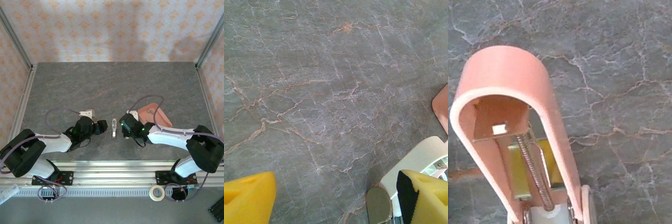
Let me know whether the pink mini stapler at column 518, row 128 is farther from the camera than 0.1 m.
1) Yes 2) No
2) No

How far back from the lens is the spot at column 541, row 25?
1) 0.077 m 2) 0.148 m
2) 0.148 m

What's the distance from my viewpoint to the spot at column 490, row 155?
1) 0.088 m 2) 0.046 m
1) 0.088 m

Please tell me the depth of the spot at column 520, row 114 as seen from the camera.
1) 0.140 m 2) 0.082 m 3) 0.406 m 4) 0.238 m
2) 0.082 m

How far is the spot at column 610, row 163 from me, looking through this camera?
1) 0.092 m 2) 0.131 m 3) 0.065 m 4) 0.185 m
2) 0.131 m

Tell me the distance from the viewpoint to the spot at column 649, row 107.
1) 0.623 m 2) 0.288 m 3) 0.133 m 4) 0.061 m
3) 0.133 m

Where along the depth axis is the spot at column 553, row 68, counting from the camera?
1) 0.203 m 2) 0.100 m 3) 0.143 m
3) 0.143 m

